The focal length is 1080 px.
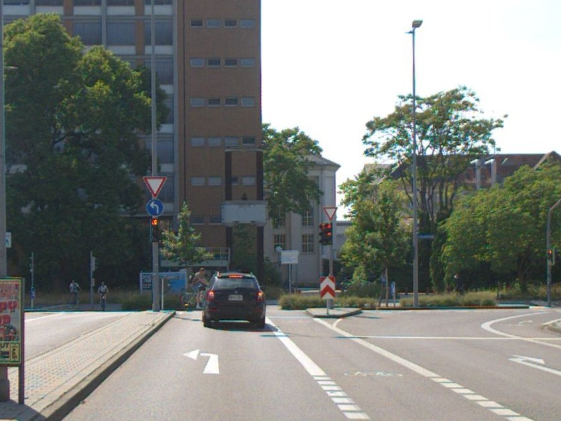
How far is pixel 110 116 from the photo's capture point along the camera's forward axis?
7736 cm

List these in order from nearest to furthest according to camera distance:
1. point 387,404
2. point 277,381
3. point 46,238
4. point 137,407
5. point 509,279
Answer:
point 137,407
point 387,404
point 277,381
point 46,238
point 509,279

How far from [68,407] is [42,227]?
212ft

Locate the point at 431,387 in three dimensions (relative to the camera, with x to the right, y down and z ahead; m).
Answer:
(2.05, 2.30, 14.74)

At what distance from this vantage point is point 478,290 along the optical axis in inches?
3007

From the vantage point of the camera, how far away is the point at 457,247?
70.7 metres

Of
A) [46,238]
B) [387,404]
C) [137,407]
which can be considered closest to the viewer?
[137,407]

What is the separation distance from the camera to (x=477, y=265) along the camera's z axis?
7935 cm

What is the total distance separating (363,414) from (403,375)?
15.1 feet

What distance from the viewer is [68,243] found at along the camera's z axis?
75084 mm

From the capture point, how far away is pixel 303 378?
15737 millimetres

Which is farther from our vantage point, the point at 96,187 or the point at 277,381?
the point at 96,187

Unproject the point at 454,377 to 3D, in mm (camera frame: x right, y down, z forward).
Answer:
(2578, 2368, 16136)

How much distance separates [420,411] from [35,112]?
2599 inches

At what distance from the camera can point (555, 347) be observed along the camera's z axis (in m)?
23.3

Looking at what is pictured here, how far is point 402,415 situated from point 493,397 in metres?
2.42

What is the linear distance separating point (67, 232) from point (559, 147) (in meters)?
49.6

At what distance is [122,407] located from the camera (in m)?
12.0

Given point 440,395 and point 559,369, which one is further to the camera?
point 559,369

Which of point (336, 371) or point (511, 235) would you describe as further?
point (511, 235)

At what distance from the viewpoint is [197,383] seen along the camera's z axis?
48.3ft

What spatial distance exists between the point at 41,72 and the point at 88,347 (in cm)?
5940

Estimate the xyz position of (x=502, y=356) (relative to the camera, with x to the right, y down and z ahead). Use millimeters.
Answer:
(4152, 2611, 20394)
